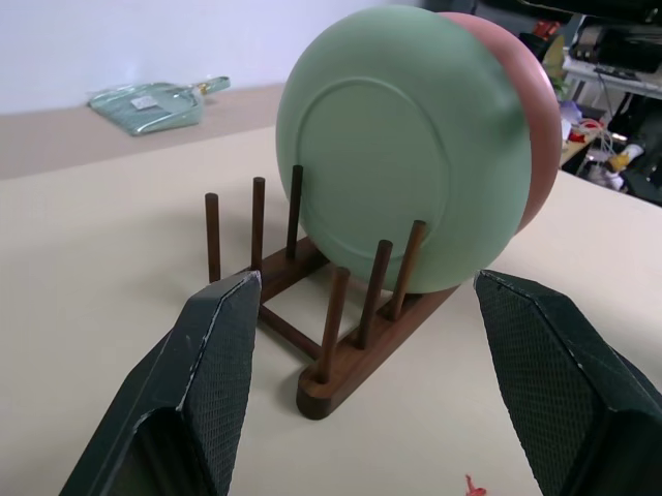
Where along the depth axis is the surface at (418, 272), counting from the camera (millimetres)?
Around 272 millimetres.

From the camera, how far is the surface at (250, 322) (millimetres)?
I'd say 98 millimetres.

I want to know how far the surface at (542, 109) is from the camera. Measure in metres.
0.249 metres from the camera.

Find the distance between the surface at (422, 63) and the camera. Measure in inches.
Close to 8.5 inches.

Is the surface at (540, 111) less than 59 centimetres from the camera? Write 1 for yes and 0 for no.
1

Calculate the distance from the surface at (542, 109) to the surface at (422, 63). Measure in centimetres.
Best guess: 8.9 centimetres.

